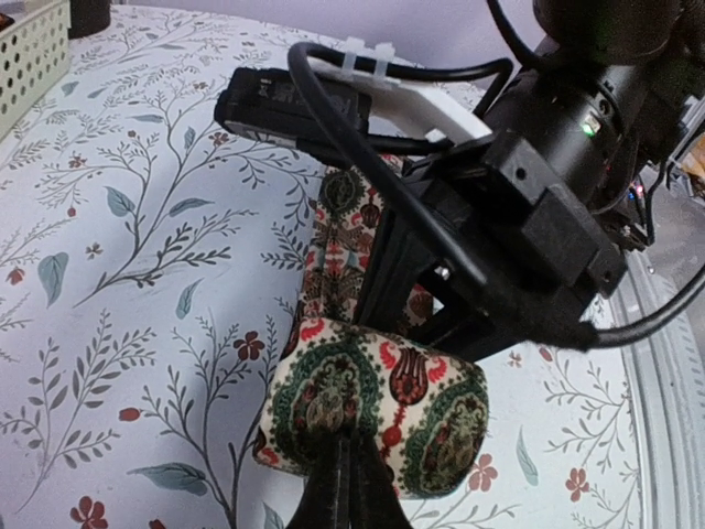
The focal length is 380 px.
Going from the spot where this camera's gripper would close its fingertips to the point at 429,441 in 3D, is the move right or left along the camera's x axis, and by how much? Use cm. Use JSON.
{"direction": "right", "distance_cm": 2.1}

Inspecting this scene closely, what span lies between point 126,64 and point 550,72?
378 millimetres

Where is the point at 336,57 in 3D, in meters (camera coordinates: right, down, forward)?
(-0.004, -0.064, 0.108)

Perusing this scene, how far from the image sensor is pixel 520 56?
131 millimetres

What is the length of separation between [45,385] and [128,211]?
10.9 cm

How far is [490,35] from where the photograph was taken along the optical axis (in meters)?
0.45

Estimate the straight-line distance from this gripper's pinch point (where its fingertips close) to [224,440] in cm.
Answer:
6.8

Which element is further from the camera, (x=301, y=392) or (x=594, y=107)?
(x=594, y=107)

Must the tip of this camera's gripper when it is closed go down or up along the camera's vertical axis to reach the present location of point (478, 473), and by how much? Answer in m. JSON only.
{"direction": "down", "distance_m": 0.046}

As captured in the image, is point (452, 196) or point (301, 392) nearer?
point (301, 392)

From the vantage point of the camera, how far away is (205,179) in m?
0.22

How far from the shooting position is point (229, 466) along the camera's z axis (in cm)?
12.7

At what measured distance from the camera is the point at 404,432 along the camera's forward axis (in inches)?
3.58

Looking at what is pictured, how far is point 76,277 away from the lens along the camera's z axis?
0.519 feet

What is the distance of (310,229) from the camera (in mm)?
217

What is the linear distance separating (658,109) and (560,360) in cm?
25.8

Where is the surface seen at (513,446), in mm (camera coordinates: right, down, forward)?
(81, 93, 158)

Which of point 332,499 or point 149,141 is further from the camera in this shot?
point 149,141

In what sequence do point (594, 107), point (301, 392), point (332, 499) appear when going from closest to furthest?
point (332, 499)
point (301, 392)
point (594, 107)

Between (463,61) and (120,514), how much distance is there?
0.61 meters

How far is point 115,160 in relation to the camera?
215 millimetres

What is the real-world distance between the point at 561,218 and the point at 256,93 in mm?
100

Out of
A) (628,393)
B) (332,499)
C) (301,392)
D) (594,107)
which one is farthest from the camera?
(628,393)

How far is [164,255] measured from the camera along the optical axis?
0.593 ft

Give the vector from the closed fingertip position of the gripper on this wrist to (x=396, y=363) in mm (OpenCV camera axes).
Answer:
(12, -24, 3)

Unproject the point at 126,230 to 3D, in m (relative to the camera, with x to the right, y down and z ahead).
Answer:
(-0.124, -0.016, 0.184)

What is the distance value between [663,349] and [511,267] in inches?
9.75
